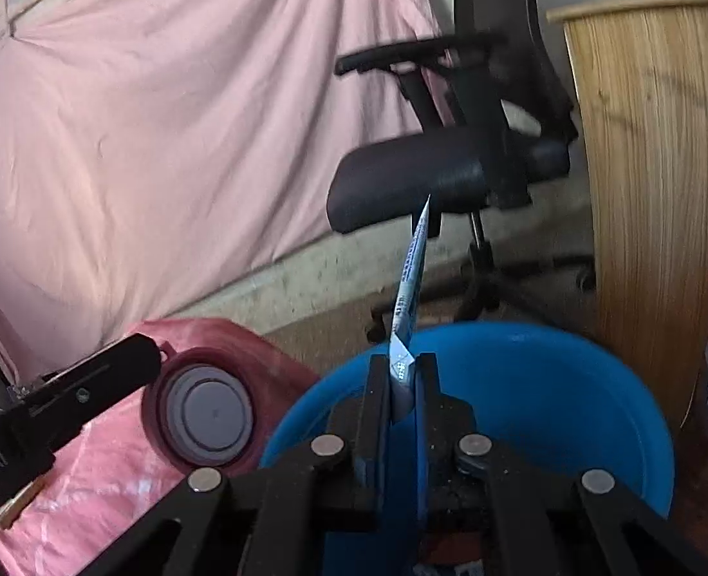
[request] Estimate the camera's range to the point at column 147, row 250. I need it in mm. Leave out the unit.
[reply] 1129
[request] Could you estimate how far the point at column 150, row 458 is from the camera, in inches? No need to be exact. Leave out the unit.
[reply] 9
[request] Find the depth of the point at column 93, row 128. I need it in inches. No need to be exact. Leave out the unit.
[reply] 37
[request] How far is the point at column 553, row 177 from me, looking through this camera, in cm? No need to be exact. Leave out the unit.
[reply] 55
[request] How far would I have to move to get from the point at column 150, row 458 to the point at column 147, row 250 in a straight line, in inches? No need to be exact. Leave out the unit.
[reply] 42
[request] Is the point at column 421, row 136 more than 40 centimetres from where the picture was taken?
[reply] Yep
